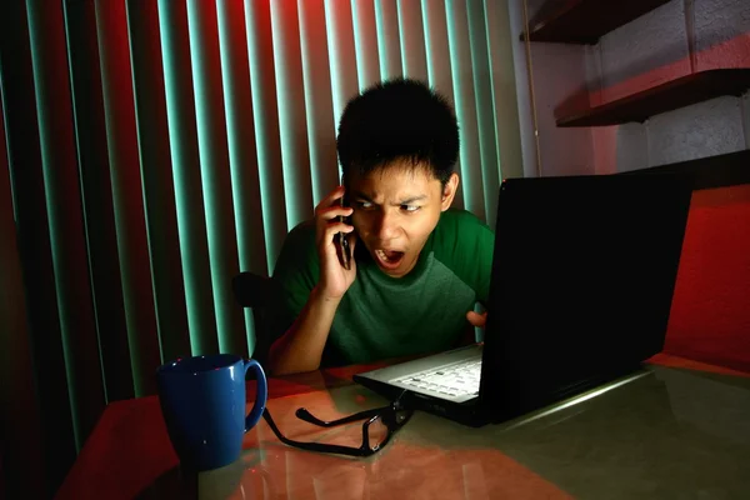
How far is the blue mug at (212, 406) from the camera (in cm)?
53.8
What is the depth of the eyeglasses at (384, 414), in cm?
61.6
